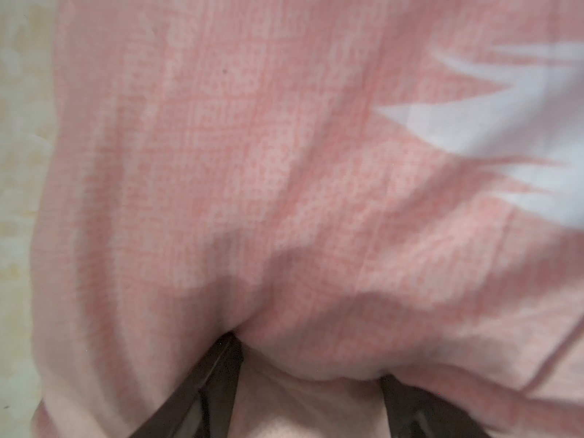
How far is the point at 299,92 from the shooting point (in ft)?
0.20

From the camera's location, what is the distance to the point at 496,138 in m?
0.05

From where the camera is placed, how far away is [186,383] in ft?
0.23

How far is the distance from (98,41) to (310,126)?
72 millimetres

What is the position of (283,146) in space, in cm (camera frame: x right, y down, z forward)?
(-0.2, -1.8, 6.4)

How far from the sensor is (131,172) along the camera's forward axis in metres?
0.08

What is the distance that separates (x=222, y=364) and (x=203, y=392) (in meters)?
0.01

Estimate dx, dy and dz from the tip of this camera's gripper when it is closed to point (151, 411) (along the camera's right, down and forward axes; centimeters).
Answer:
(-5.9, 2.1, 0.3)

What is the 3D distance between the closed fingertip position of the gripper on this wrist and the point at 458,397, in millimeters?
52

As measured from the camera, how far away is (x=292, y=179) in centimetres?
6.6

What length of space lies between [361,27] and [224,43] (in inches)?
1.37

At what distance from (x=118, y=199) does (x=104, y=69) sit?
0.121ft

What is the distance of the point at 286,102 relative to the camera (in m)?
0.06

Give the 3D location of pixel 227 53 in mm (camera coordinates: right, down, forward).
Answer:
(-17, -40, 64)

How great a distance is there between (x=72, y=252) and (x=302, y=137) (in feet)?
0.29

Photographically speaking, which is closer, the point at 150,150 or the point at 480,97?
the point at 480,97

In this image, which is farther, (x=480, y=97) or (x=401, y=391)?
(x=401, y=391)

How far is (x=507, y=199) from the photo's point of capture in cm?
5.2

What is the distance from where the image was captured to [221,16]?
63mm

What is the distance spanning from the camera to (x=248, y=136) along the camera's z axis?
0.07 m

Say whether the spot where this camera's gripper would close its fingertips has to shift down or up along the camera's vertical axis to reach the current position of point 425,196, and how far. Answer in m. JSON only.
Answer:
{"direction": "up", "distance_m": 0.054}

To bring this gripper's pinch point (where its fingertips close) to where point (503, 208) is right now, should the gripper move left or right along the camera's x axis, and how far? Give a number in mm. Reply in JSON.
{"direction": "right", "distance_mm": 43}

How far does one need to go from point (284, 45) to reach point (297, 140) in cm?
2.2

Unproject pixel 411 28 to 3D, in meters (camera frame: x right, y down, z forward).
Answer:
(0.027, -0.040, 0.052)
